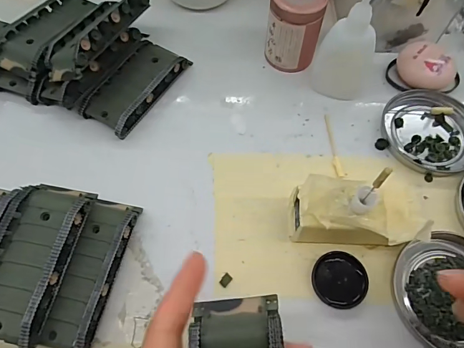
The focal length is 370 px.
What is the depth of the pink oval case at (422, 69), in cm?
32.5
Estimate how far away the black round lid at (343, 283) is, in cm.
24.6
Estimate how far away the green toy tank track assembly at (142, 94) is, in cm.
31.2
